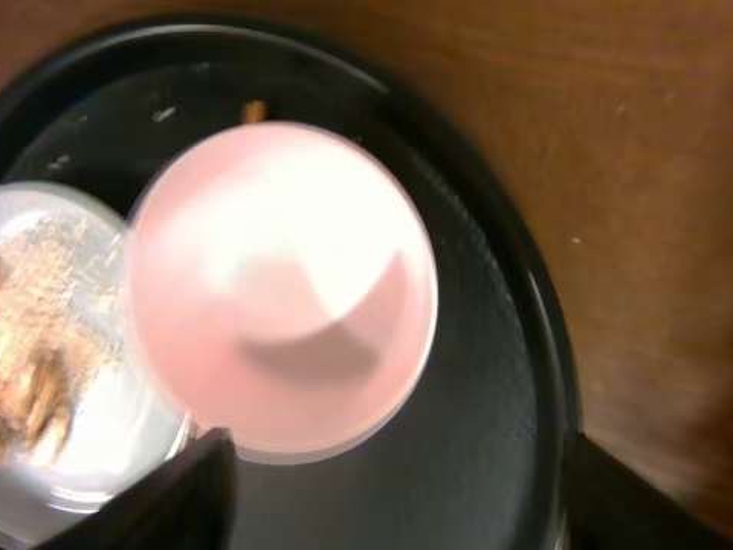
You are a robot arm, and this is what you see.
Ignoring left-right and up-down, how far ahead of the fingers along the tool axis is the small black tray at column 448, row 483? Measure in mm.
89 millimeters
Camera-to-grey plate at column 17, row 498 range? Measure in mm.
281 millimeters
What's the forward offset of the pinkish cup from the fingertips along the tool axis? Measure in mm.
136 millimeters
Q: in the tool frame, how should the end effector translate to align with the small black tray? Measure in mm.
right: 26 millimeters, down: 104 millimeters
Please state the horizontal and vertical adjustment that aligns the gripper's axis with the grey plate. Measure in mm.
left: 213 millimeters, down: 163 millimeters
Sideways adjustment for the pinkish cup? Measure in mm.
left: 50 millimeters
